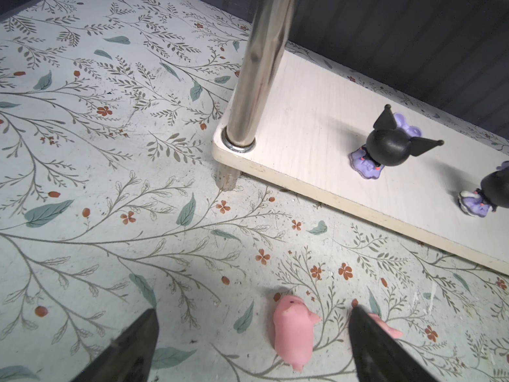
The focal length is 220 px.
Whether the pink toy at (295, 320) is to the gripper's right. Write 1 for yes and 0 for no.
1

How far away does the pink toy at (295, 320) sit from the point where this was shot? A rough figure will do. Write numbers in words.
one hundred seventy millimetres

